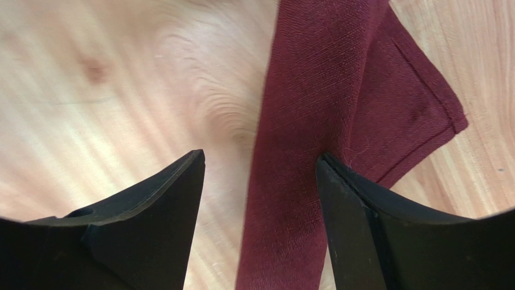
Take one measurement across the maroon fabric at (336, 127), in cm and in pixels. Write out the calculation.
Actual size ~ 12.1 cm
Edges: (261, 116), (443, 143)
Size in pixels = sqrt((443 - 261)**2 + (143 - 116)**2) = 184 px
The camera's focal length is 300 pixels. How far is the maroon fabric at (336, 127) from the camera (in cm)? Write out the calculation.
Depth = focal length * actual size / size in pixels = 300 * 12.1 / 184 = 19.7 cm
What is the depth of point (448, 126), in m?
0.189
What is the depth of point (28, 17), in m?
0.167
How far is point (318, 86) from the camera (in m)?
0.167
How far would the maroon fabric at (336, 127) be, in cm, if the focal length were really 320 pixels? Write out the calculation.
Depth = focal length * actual size / size in pixels = 320 * 12.1 / 184 = 21.0 cm
